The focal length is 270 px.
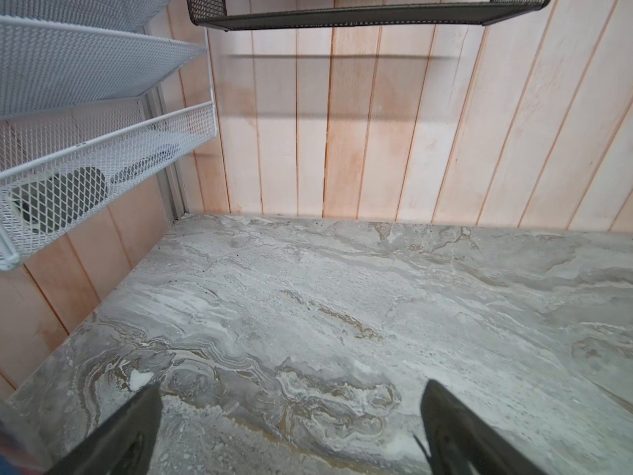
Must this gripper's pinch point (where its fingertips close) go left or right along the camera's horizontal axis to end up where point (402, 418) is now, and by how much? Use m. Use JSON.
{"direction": "right", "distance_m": 0.074}

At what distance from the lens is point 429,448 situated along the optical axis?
3.60 inches

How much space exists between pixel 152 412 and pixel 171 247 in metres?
0.344

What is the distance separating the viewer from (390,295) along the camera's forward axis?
31.7 centimetres

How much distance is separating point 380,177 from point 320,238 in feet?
0.494

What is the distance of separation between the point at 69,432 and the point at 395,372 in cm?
26.4

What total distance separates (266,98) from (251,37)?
0.077 metres

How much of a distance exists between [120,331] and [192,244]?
15.7 cm

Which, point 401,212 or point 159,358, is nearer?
point 159,358

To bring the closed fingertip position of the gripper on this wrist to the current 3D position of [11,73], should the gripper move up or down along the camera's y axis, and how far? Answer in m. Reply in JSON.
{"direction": "up", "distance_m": 0.156}

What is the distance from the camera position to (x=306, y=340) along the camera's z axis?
0.261 metres

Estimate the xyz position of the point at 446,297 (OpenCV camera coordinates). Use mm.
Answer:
(146, 65, 319)

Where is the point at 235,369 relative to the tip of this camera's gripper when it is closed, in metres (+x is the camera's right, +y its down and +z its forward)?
(-0.064, 0.060, 0.138)

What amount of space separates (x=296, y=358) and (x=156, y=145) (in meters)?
0.255

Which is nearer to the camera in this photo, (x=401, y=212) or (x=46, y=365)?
(x=46, y=365)

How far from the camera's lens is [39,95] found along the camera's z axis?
0.685 ft

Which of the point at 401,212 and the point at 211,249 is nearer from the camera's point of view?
the point at 211,249

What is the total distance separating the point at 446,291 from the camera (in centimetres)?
32.6

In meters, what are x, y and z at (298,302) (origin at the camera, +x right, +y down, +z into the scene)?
(-0.022, 0.070, 0.301)

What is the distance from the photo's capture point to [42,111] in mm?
236

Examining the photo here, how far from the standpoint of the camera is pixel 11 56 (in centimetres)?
14.6

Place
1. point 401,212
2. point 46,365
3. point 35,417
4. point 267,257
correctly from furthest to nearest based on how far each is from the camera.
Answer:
point 401,212, point 267,257, point 46,365, point 35,417

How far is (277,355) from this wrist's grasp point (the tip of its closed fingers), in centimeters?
16.3

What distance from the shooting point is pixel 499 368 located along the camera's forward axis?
0.818ft

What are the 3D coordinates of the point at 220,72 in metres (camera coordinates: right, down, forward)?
(-0.151, -0.240, 0.404)

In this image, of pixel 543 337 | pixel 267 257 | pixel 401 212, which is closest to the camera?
pixel 543 337

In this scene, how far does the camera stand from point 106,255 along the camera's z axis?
0.347 metres
